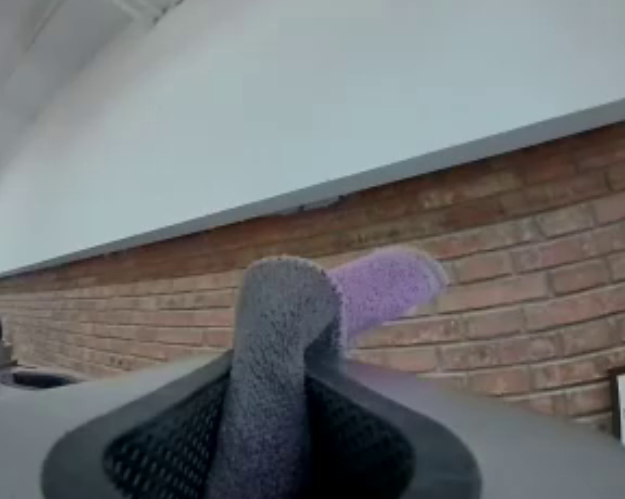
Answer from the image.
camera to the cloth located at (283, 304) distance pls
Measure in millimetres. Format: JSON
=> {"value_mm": 101}
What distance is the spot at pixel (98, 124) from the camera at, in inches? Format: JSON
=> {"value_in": 59.1}
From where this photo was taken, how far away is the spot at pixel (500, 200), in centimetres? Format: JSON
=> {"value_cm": 69.0}
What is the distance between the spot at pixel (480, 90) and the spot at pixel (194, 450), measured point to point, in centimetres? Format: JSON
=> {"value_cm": 76.4}
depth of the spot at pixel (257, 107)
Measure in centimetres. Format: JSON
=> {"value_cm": 91.6}
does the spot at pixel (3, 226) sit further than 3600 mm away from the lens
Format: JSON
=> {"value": false}
